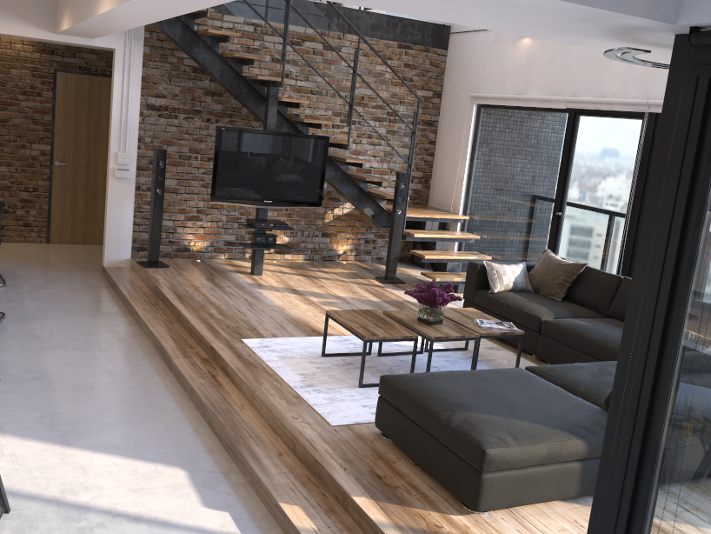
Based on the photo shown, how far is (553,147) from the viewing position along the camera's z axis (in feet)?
25.8

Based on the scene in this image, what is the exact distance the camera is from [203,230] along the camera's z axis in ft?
28.1

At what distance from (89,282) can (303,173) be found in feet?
8.06

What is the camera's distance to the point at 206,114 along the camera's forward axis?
8.28 meters

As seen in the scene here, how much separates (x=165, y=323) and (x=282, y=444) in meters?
2.42

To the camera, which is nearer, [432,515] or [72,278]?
[432,515]

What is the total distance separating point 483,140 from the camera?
8.89m

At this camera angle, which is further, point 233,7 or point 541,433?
point 233,7

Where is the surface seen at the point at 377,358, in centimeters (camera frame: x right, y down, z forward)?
(16, 68, 572)

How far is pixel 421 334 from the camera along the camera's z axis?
5273 mm

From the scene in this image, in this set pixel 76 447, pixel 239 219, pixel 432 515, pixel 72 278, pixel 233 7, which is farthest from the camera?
pixel 239 219

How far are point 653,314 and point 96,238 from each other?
863cm

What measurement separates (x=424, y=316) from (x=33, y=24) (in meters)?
4.85

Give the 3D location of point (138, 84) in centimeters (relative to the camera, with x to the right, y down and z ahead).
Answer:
(-224, -188, 790)

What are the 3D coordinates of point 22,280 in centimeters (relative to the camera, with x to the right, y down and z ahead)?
(-332, 13, 761)

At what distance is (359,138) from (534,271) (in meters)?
3.14

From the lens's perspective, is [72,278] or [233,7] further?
[72,278]

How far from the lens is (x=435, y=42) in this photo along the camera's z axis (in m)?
9.33

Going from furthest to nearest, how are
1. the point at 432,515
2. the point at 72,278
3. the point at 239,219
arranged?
the point at 239,219, the point at 72,278, the point at 432,515

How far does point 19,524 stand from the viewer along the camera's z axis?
3428 millimetres

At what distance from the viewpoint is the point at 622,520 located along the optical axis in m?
2.28

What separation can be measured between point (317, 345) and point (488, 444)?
2.52m

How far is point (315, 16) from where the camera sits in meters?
7.58
